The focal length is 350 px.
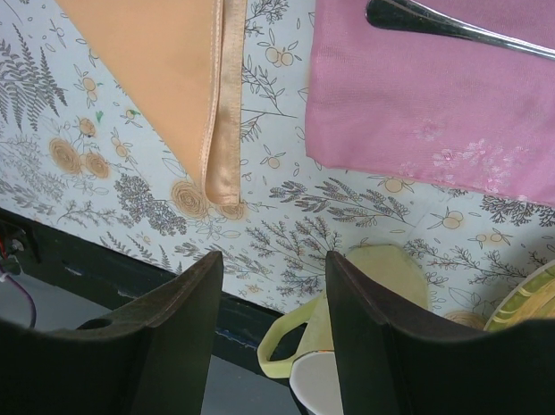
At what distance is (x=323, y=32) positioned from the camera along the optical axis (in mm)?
203

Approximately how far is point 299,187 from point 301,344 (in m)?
0.117

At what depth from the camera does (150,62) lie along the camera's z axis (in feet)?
0.851

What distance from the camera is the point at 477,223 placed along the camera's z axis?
236mm

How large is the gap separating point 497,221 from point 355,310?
188mm

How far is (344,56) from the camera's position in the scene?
0.675 ft

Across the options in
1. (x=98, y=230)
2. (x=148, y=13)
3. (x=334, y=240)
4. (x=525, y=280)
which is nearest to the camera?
(x=525, y=280)

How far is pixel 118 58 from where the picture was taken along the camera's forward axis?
0.270 metres

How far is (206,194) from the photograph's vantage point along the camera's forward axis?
29.1 centimetres

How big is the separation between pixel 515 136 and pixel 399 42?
0.272 ft

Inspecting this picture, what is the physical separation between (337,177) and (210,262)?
15.4 cm

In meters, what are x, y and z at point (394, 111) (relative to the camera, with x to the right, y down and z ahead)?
(0.070, -0.058, 0.212)

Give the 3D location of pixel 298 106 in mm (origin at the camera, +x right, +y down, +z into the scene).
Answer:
(14, -69, 240)

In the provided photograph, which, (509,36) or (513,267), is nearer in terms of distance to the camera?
(509,36)

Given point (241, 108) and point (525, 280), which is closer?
point (525, 280)

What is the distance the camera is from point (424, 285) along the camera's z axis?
25.7 cm

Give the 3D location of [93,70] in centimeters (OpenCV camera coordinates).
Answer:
(-15.1, -11.3, 28.6)

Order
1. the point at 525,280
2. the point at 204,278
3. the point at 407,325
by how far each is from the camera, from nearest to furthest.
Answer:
the point at 407,325 → the point at 204,278 → the point at 525,280

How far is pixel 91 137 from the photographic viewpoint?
0.328 m

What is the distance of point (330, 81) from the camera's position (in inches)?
8.44

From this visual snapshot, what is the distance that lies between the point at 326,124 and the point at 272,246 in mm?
132

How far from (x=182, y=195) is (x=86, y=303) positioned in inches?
12.54

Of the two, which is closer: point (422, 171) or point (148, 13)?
point (422, 171)
